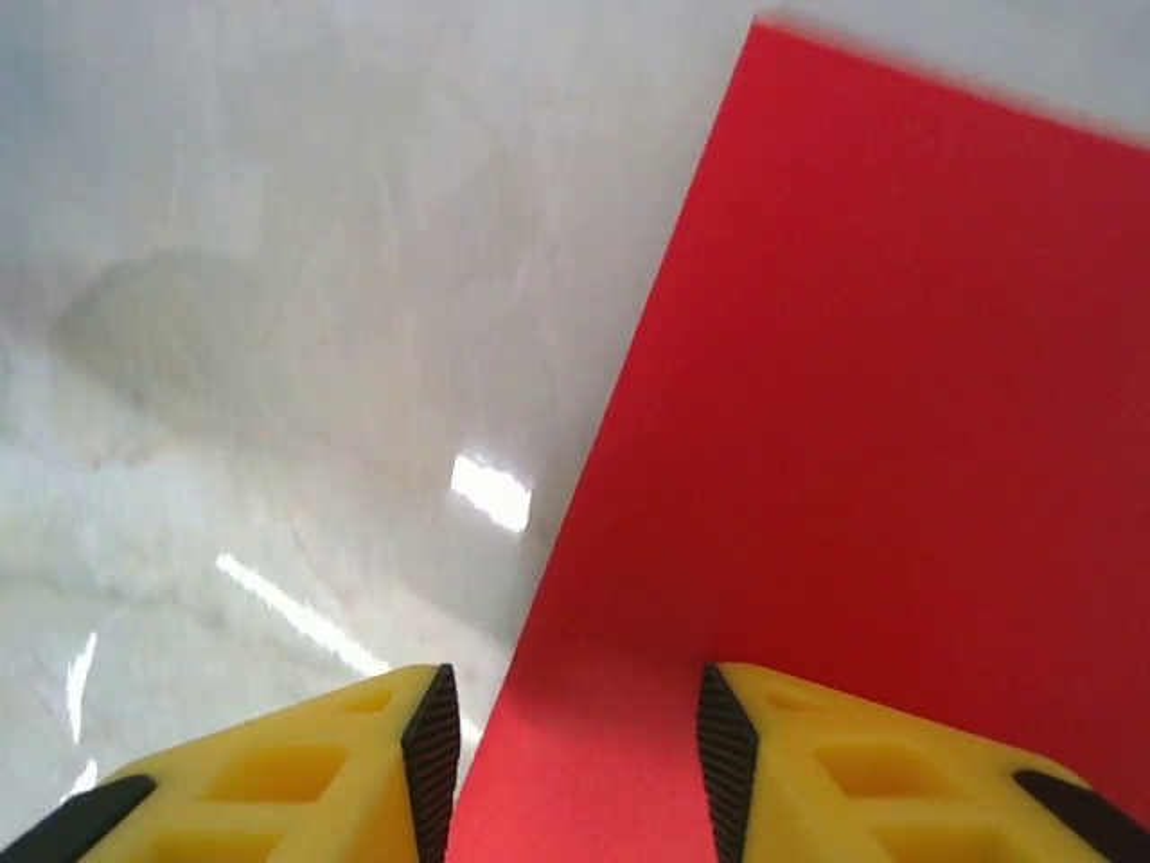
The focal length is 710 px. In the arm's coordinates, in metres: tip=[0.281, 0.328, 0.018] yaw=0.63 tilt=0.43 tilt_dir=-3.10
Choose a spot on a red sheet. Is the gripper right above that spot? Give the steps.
Red sheet: at (865, 480)
Spot straight below the gripper: (592, 676)
Gap right in the image ≈ 0.032 m
Gap up in the image ≈ 0.031 m
Image right, in the arm's axes = (cos(yaw), sin(yaw)) = (cos(0.63), sin(0.63)) = (0.808, 0.589)
Image up, in the arm's axes = (-sin(yaw), cos(yaw)) = (-0.589, 0.808)
Move = gap right * image right + gap up * image up = 0.032 * (0.808, 0.589) + 0.031 * (-0.589, 0.808) = (0.008, 0.044) m
Goal = tip + move = (0.281, 0.328) + (0.008, 0.044) = (0.289, 0.372) m
Length of the move = sqrt(0.008^2 + 0.044^2) = 0.045 m
Lined up (within 0.02 m)? 0.045 >= 0.02, so no
